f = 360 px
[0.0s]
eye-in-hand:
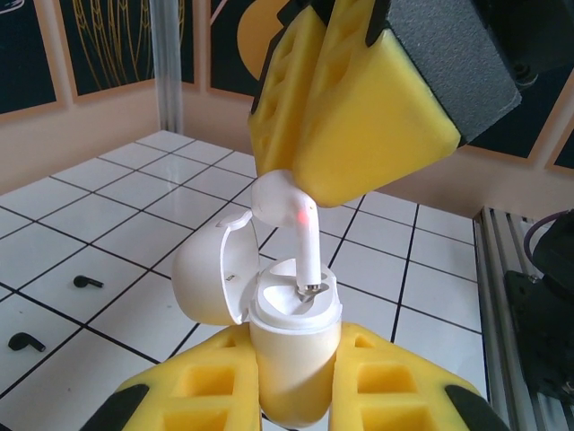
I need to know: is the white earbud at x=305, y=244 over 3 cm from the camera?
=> yes
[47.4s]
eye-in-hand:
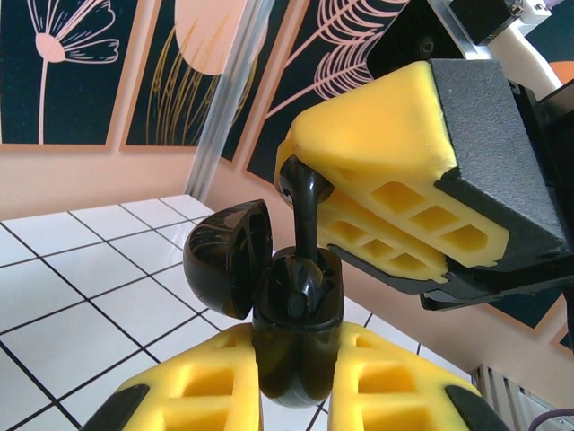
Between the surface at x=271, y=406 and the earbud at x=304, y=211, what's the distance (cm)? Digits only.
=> 4.5
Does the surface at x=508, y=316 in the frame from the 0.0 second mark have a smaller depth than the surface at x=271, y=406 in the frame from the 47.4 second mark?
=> no
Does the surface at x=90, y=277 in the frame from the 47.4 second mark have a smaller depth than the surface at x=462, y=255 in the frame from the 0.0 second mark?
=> yes
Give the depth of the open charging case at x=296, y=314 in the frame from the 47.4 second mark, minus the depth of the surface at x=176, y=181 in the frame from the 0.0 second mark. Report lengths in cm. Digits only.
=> -56.4
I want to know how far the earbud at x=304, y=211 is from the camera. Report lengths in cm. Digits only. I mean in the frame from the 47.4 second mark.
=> 8.8
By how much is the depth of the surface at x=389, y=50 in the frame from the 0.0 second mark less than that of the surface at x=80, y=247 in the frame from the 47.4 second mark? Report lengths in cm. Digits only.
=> 44.5
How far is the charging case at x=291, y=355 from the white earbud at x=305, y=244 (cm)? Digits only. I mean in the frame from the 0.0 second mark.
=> 2.4
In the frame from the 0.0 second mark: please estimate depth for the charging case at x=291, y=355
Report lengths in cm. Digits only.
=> 7.2
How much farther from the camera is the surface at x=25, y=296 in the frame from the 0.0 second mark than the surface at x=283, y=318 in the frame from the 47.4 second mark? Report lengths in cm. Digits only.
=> 31.2
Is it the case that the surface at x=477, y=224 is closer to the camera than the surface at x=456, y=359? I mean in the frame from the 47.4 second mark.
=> yes
